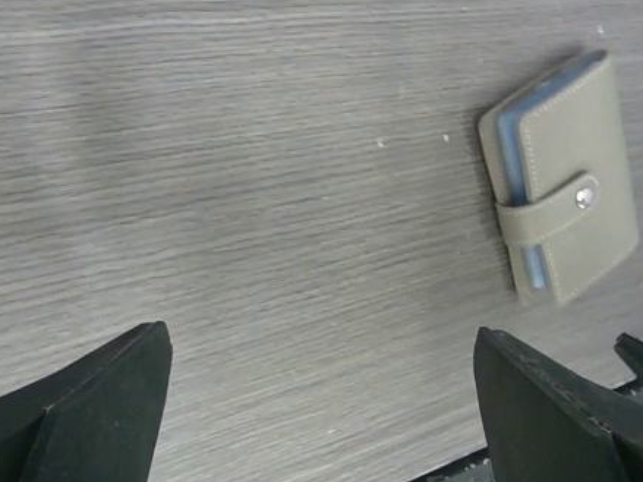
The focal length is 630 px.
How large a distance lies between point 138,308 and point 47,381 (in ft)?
0.410

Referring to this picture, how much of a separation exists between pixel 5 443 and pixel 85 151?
14.5cm

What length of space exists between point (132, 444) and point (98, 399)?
0.022m

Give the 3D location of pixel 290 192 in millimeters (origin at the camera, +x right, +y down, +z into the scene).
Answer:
(-12, -19, 246)

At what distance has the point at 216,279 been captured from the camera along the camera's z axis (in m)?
0.240

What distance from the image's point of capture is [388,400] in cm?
29.9

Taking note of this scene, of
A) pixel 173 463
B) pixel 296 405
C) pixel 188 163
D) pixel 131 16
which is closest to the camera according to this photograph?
pixel 131 16

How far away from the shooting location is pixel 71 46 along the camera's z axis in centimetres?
19.7

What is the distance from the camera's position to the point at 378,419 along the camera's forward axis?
29.9 cm

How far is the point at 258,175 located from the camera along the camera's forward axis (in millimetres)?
238

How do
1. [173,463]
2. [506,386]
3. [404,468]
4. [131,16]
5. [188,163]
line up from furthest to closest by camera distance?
[404,468] → [173,463] → [188,163] → [131,16] → [506,386]

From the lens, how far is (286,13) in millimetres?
228

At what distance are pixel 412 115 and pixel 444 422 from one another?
159 millimetres

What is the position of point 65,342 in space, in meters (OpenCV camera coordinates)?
(-0.088, 0.035, 0.218)

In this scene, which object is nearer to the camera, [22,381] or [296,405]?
[22,381]

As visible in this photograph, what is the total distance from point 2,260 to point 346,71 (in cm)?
13.9

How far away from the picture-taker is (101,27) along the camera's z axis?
7.87 inches

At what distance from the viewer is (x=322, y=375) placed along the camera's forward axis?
10.87 inches

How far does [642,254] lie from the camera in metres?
0.370

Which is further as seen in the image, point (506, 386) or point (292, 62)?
point (292, 62)

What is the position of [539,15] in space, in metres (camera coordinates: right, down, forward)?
(0.099, -0.102, 0.286)

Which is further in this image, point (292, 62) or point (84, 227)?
point (292, 62)

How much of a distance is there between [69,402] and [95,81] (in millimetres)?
137
